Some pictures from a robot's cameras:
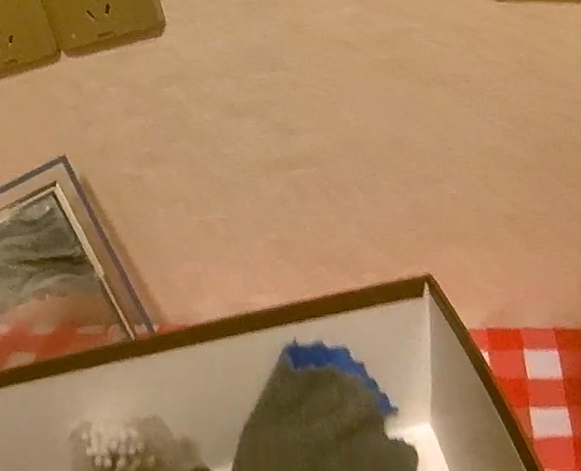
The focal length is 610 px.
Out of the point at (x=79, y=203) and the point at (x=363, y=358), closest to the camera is the point at (x=363, y=358).
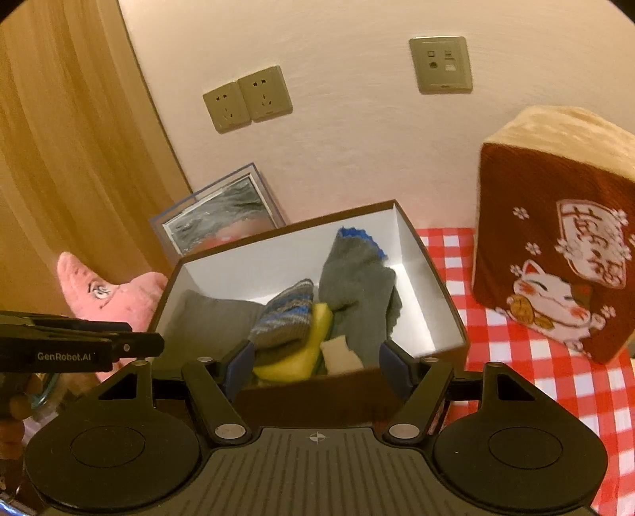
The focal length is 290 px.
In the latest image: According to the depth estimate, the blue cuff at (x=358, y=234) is 417mm from the camera.
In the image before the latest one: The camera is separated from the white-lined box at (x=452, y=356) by 315mm.
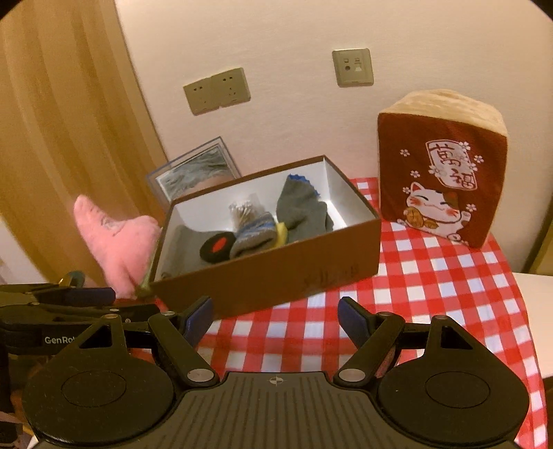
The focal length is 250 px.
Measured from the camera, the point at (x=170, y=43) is 484mm away.
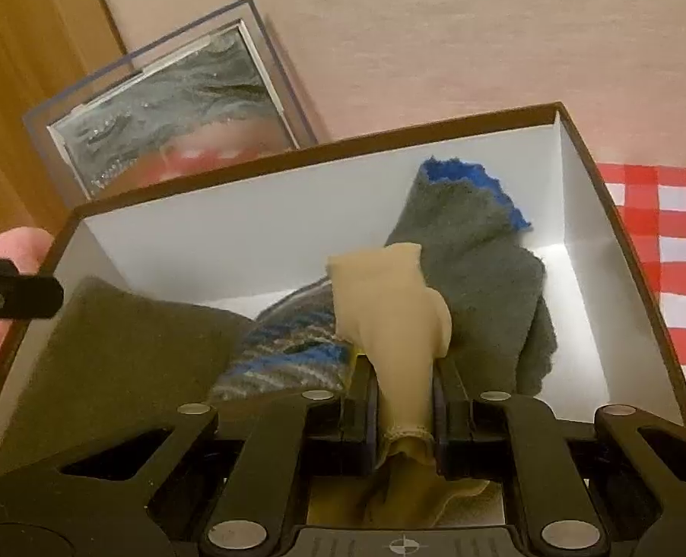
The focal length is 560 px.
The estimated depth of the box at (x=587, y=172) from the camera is 271mm.
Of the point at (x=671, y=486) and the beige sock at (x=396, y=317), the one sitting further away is the beige sock at (x=396, y=317).
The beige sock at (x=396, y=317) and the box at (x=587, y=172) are 187mm apart.
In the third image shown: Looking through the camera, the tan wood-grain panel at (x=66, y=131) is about 370mm away.
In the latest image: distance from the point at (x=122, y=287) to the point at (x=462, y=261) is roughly 265mm
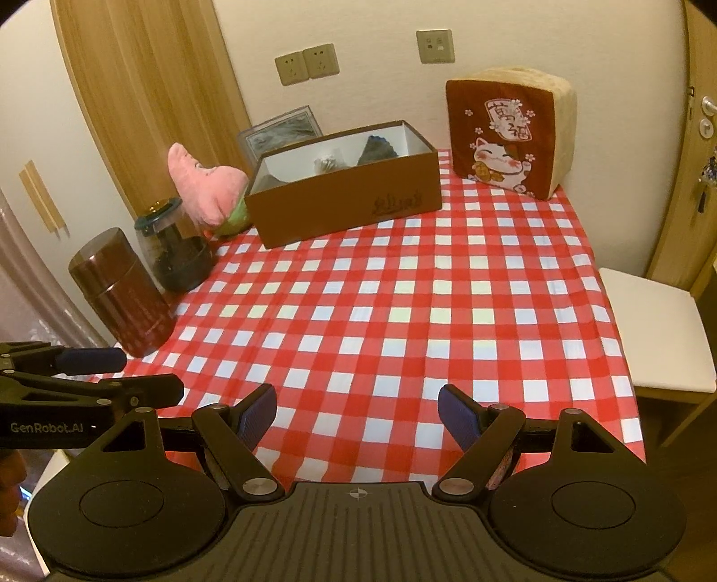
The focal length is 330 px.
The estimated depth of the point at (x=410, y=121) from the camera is 780mm.
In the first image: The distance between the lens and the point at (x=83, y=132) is 466mm.
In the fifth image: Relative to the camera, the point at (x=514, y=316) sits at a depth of 392mm.
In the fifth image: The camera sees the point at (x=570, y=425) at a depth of 73mm.
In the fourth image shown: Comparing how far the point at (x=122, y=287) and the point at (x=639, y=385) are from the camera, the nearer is the point at (x=639, y=385).
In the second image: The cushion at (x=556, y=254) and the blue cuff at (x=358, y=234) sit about 266mm from each other.
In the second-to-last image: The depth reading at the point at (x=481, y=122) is 318mm.
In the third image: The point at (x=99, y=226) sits 421mm from the camera.
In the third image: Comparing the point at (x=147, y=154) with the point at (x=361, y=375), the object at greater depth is the point at (x=147, y=154).
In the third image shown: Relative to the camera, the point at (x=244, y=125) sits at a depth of 619mm.
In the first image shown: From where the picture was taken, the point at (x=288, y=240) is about 480mm away.
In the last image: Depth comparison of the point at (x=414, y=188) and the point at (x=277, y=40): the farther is the point at (x=277, y=40).
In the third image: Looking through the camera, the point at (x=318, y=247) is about 341mm away.
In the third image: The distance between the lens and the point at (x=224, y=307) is 389mm.
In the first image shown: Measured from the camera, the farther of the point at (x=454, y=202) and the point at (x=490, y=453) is the point at (x=454, y=202).
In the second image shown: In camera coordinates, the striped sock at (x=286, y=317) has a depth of 351mm.
